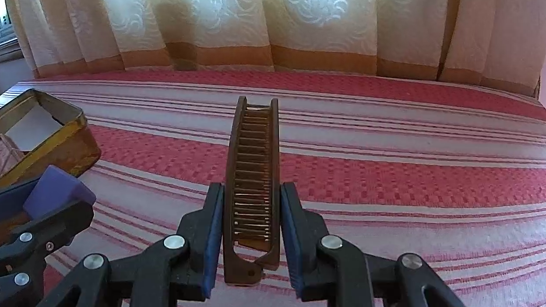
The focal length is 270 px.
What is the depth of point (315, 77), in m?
0.364
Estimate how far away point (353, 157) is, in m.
0.229
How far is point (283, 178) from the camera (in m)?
0.216
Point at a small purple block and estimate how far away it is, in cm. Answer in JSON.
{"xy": [58, 188], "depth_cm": 12.4}
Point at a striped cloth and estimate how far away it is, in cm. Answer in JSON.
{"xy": [469, 178], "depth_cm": 18.5}
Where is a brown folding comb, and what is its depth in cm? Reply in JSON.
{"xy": [252, 182], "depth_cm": 11.7}
